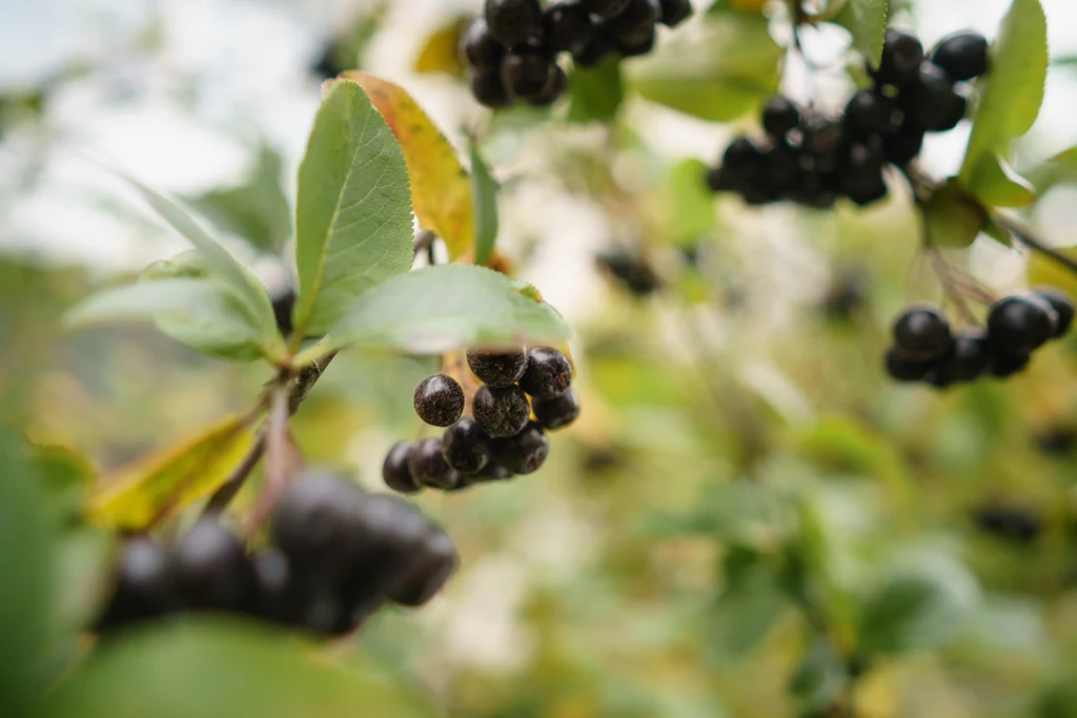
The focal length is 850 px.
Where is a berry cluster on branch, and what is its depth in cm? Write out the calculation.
Location: (858, 131)
Edges: (714, 189), (986, 56)
Size in pixels = √((986 − 714)² + (189 − 56)²) = 303 px
True size ≈ 5.9 cm
Distance = focal length × true size / size in pixels = 850 × 5.9 / 303 = 16.6 cm
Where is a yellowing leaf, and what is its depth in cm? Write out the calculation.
Location: (425, 166)
Edges: (359, 72), (471, 250)
Size in pixels = √((471 − 359)² + (250 − 72)²) = 210 px
True size ≈ 3.5 cm
Distance = focal length × true size / size in pixels = 850 × 3.5 / 210 = 14.2 cm
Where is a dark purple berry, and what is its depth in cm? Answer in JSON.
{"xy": [212, 569], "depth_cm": 9.0}
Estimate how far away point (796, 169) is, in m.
0.180
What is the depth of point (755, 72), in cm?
17.8
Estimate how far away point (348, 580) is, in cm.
10.2
